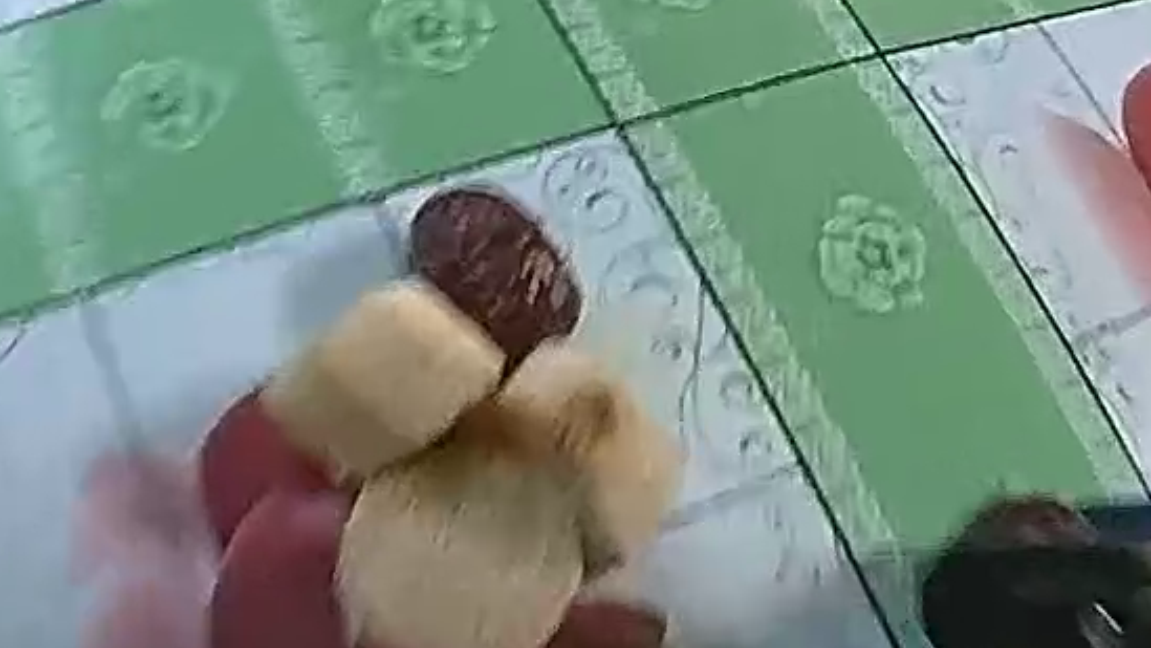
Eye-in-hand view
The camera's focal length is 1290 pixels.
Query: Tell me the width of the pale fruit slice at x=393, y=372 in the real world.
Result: Somewhere near 1.1 in.
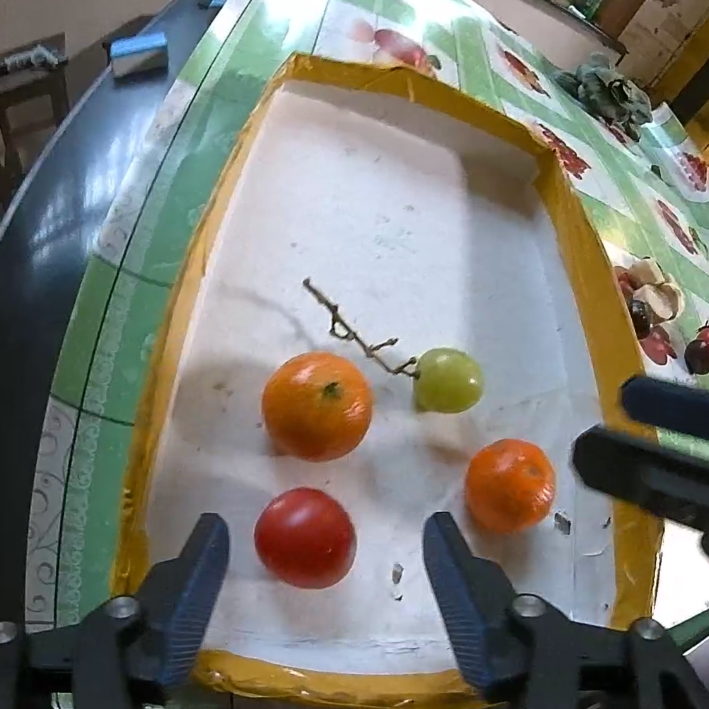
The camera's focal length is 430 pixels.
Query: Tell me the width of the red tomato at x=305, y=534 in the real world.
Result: Somewhere near 1.2 in.
